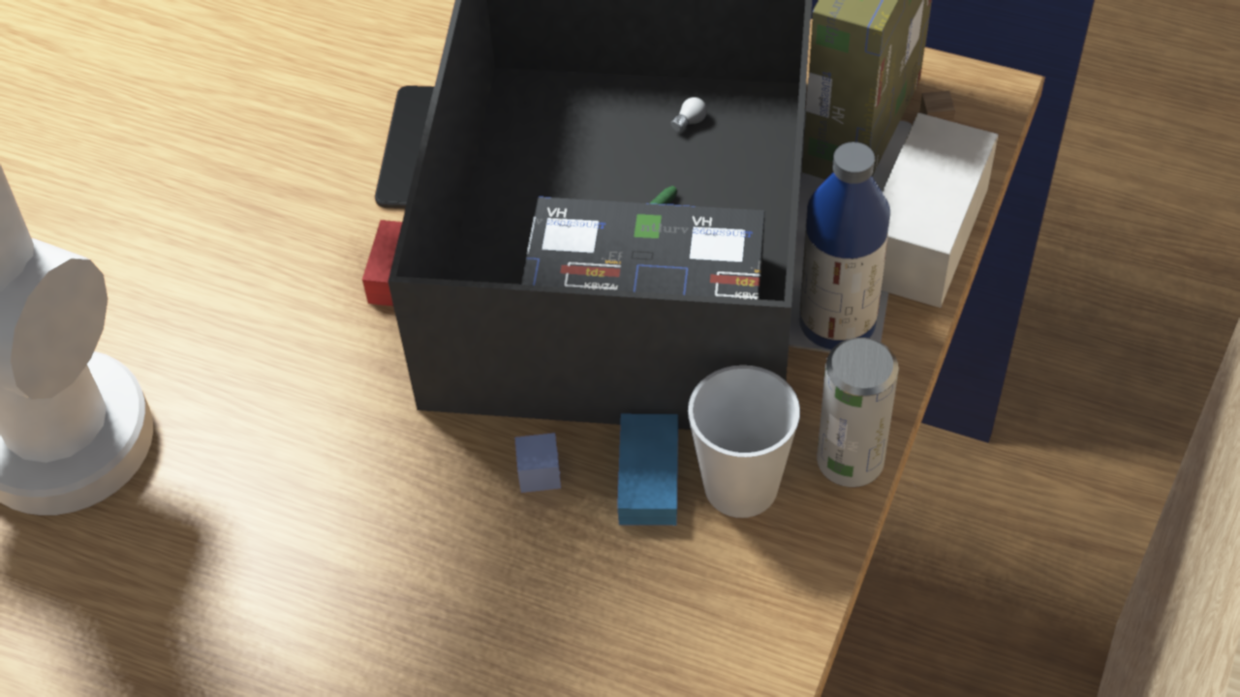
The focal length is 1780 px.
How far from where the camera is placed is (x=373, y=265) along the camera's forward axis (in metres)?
1.514

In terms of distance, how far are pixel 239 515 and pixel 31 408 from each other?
180mm

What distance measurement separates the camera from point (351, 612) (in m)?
1.355

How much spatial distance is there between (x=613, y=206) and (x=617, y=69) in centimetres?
22.3

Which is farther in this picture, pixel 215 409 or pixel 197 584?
pixel 215 409

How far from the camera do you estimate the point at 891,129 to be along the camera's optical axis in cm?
160.7

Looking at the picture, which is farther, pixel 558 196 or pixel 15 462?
pixel 558 196

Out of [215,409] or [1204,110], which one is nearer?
[215,409]

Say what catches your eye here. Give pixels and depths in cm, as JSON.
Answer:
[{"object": "cup", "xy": [743, 425], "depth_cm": 139.4}, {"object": "box", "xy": [860, 75], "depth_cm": 147.6}]

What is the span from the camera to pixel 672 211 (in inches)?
59.06

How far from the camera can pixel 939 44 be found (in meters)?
1.998

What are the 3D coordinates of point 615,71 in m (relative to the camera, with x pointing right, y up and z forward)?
(-0.004, 0.262, 1.679)

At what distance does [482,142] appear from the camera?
64.40 inches

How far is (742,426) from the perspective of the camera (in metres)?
1.395

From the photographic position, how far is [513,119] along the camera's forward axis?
65.03 inches

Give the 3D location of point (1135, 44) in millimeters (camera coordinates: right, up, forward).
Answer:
(872, 515, 3013)

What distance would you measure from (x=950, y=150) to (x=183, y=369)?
26.53 inches

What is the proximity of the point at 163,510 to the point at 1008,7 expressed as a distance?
41.51 inches
